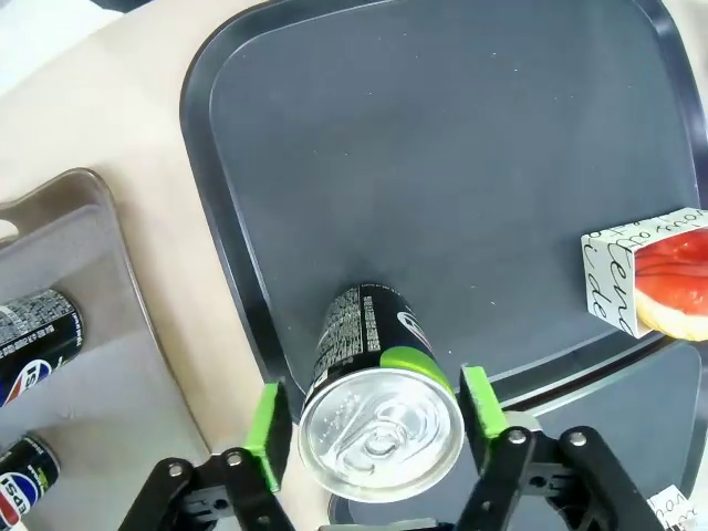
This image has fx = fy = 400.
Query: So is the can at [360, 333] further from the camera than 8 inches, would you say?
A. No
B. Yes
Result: A
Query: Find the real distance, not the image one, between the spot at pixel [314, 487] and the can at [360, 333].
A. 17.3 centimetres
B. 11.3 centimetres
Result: A
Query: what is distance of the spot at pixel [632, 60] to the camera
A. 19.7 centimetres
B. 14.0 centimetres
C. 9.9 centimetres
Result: A
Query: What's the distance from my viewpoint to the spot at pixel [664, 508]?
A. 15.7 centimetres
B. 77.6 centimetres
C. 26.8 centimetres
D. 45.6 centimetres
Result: C
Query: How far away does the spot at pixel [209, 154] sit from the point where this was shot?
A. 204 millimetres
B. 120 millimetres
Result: A
